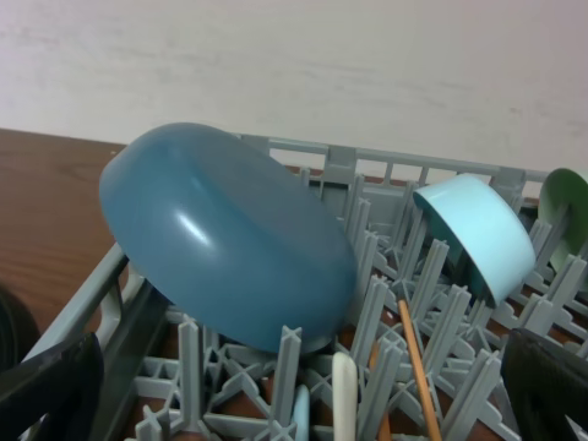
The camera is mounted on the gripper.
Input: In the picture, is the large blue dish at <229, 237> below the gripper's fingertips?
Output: no
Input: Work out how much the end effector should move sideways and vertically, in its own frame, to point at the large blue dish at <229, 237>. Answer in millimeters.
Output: 39 mm to the left, 25 mm down
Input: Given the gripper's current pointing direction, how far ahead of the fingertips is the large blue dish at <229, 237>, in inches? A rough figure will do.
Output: 5 in
